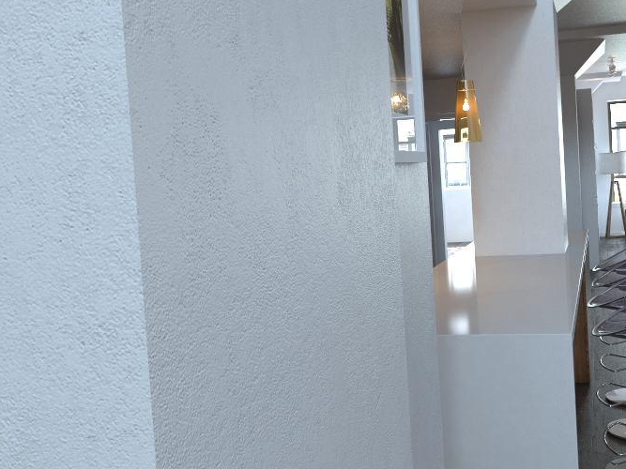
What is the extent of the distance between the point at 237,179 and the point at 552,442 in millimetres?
2633

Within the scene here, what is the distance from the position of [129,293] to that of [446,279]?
4.13 meters

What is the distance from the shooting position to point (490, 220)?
5.54m

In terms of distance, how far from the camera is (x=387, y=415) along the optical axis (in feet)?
3.09

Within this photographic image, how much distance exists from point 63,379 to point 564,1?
230 inches

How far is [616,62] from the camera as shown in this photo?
12820 millimetres

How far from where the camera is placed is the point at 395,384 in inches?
38.8

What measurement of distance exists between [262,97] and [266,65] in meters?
0.03

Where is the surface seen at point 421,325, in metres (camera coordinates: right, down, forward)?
(0.21, 0.18, 1.60)

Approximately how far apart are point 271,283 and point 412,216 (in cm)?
95

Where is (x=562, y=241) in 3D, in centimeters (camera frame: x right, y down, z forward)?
(165, 5, 539)

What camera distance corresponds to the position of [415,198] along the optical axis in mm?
1589

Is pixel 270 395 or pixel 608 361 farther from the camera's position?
pixel 608 361

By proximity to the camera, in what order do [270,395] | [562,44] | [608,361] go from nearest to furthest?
[270,395]
[608,361]
[562,44]

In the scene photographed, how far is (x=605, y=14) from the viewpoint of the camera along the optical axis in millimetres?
8517

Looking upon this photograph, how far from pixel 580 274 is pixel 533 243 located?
43.6 inches

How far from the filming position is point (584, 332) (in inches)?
210

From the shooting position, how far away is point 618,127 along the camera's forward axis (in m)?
15.5

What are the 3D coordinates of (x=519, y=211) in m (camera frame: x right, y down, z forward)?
(1.38, -0.15, 5.46)

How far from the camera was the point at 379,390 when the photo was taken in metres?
0.92

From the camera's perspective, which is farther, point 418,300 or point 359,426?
point 418,300

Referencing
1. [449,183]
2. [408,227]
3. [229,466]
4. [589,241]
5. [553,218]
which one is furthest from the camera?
[449,183]

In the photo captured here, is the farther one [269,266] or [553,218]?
[553,218]
